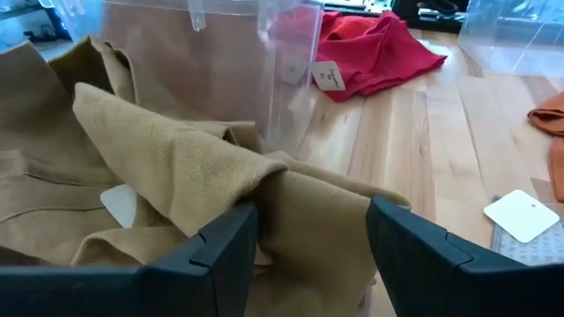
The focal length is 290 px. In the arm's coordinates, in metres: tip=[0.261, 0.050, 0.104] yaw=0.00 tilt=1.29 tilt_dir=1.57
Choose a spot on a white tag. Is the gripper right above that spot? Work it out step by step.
White tag: pixel (517, 212)
Where the gripper would land: (300, 310)
Error right in the image ≈ 0.180 m
Error up in the image ≈ 0.084 m
Image right, in the arm's axes = (cos(yaw), sin(yaw)) = (cos(0.00), sin(0.00)) = (1.000, 0.000)
Image up, in the arm's axes = (-sin(yaw), cos(yaw)) = (0.000, 1.000)
Move = error right × image right + error up × image up = 0.180 × (1.000, 0.000) + 0.084 × (0.000, 1.000) = (0.180, 0.084) m
Target = tip + move = (0.261, 0.050) + (0.180, 0.084) = (0.441, 0.134) m
Length of the move = √(0.180² + 0.084²) = 0.199 m
Lined up (within 0.02 m)? 0.199 ≥ 0.02, so no
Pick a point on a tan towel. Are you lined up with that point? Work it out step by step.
Tan towel: pixel (190, 163)
Where the gripper would land: (300, 310)
Error right in the image ≈ -0.050 m
Error up in the image ≈ 0.018 m
Image right, in the arm's axes = (cos(yaw), sin(yaw)) = (cos(0.00), sin(0.00)) = (1.000, 0.000)
Image up, in the arm's axes = (-sin(yaw), cos(yaw)) = (0.000, 1.000)
Move = error right × image right + error up × image up = -0.050 × (1.000, 0.000) + 0.018 × (0.000, 1.000) = (-0.050, 0.018) m
Target = tip + move = (0.261, 0.050) + (-0.050, 0.018) = (0.211, 0.068) m
Length of the move = √((-0.050)² + 0.018²) = 0.053 m
Lined up (within 0.02 m)? 0.053 ≥ 0.02, so no
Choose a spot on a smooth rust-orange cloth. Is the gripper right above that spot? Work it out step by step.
Smooth rust-orange cloth: pixel (547, 115)
Where the gripper would land: (300, 310)
Error right in the image ≈ 0.293 m
Error up in the image ≈ 0.218 m
Image right, in the arm's axes = (cos(yaw), sin(yaw)) = (cos(0.00), sin(0.00)) = (1.000, 0.000)
Image up, in the arm's axes = (-sin(yaw), cos(yaw)) = (0.000, 1.000)
Move = error right × image right + error up × image up = 0.293 × (1.000, 0.000) + 0.218 × (0.000, 1.000) = (0.293, 0.218) m
Target = tip + move = (0.261, 0.050) + (0.293, 0.218) = (0.554, 0.268) m
Length of the move = √(0.293² + 0.218²) = 0.365 m
Lined up (within 0.02 m)? 0.365 ≥ 0.02, so no
